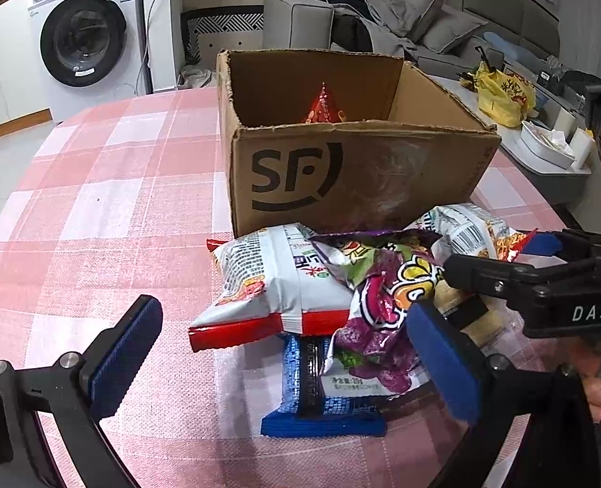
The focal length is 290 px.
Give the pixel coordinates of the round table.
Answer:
(112, 182)

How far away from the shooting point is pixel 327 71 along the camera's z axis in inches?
11.79

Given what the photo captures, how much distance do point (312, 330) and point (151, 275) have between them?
14.0cm

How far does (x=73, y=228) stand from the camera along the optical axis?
231 mm

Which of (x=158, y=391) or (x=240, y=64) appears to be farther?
(x=240, y=64)

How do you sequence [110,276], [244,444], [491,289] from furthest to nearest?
[110,276] > [244,444] > [491,289]

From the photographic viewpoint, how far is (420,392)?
0.17 m

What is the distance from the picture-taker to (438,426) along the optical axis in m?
0.16

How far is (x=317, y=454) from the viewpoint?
146 millimetres

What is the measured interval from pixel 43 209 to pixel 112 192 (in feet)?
0.32

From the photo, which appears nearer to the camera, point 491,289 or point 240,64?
point 491,289

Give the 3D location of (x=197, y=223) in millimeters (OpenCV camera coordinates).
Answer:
(-92, -17, 251)

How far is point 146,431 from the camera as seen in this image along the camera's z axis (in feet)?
0.46

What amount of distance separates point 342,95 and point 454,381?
33.4 cm

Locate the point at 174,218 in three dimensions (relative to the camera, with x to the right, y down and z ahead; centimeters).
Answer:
(-11.5, -2.2, 25.3)

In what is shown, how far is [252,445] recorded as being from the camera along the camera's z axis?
0.482 feet

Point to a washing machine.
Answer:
(85,39)

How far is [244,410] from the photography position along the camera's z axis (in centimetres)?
16.1

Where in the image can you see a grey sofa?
(388, 20)

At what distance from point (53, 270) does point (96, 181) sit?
127mm
